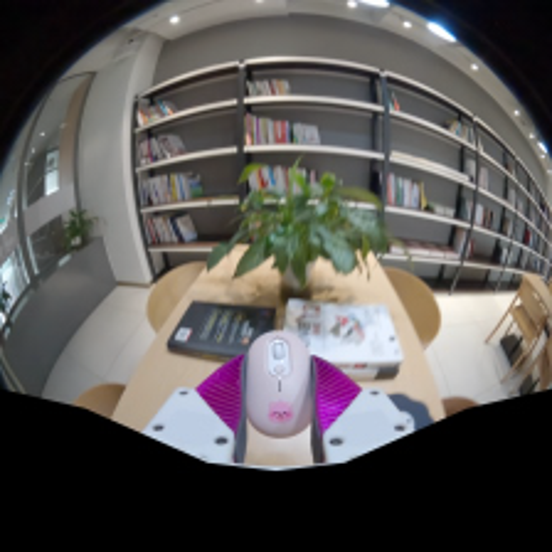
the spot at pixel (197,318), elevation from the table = 3.1 cm.
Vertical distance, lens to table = 39.6 cm.
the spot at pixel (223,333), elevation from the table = 3.0 cm.
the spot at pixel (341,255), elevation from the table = 22.0 cm.
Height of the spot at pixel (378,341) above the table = 5.2 cm.
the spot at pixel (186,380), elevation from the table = 0.0 cm.
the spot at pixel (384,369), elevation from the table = 2.9 cm.
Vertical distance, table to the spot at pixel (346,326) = 5.3 cm.
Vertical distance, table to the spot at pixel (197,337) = 3.2 cm.
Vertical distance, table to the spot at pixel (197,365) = 0.0 cm.
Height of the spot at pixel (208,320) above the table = 3.1 cm.
